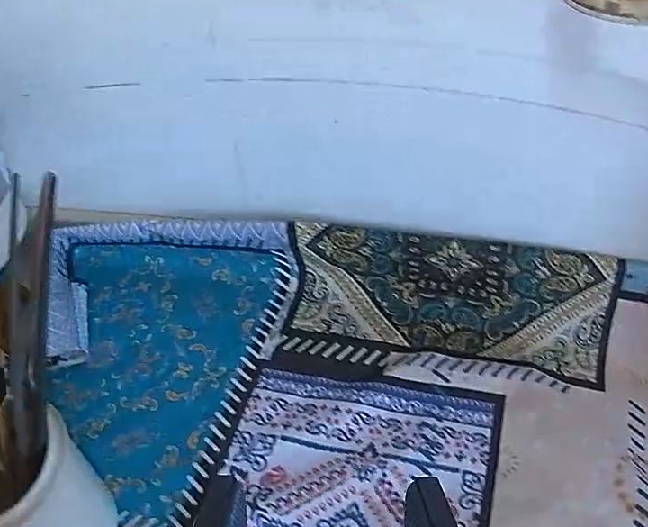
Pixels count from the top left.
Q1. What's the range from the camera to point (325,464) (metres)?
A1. Roughly 0.335 m

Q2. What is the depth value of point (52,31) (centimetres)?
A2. Roughly 37.7 cm

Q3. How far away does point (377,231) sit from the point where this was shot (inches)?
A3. Roughly 15.8 in

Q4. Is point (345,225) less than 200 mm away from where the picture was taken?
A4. Nope

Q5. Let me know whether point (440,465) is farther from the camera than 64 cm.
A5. Nope

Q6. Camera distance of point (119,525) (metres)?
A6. Roughly 0.309 m

